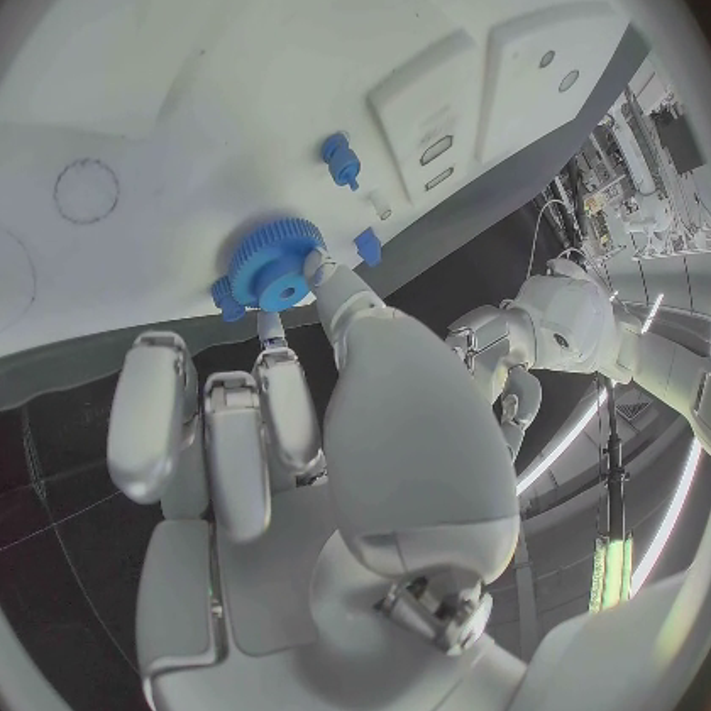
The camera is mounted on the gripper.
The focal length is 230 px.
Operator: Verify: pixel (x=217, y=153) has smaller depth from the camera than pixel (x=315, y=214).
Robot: Yes.
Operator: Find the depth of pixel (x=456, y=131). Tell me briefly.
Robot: Estimated at 10.7 centimetres.
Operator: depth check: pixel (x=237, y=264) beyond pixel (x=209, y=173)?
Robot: Yes.
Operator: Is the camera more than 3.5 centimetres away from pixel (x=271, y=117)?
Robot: Yes.
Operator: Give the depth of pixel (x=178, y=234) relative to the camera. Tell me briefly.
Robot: Roughly 7.8 centimetres from the viewpoint.
